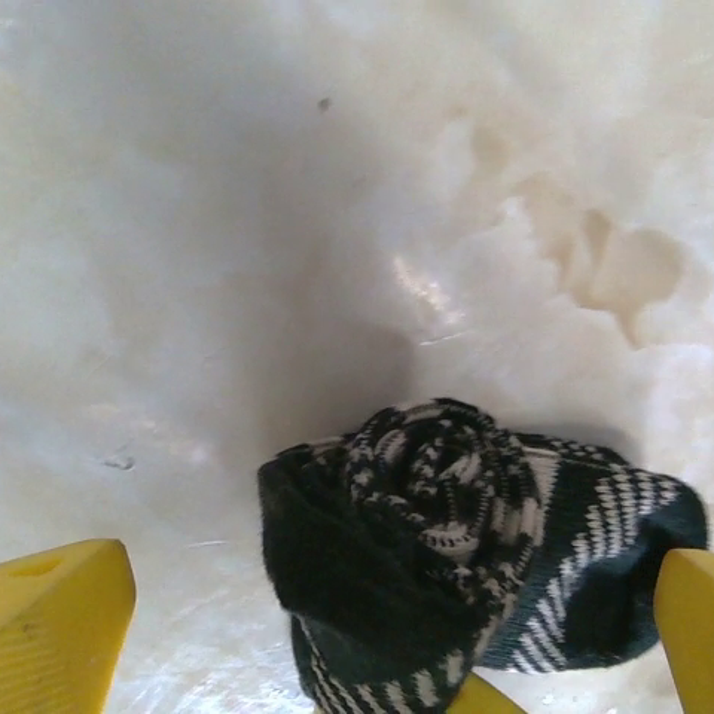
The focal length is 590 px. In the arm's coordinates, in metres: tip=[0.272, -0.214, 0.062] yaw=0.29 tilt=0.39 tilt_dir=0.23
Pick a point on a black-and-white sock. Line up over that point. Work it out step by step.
Black-and-white sock: pixel (438, 542)
Going straight down, the gripper lands at: (395, 575)
Error right in the picture: about 0.007 m
Error up in the picture: about 0.004 m
Picture right, in the arm's axes = (cos(yaw), sin(yaw)) = (cos(0.29), sin(0.29)) = (0.958, 0.286)
Picture up, in the arm's axes = (-sin(yaw), cos(yaw)) = (-0.286, 0.958)
Move = error right * picture right + error up * picture up = 0.007 * (0.958, 0.286) + 0.004 * (-0.286, 0.958) = (0.006, 0.006) m
New position = tip + move = (0.272, -0.214) + (0.006, 0.006) = (0.278, -0.208) m
Length of the move = sqrt(0.006^2 + 0.006^2) = 0.008 m
Lined up already (within 0.02 m)? 0.008 < 0.02, so yes
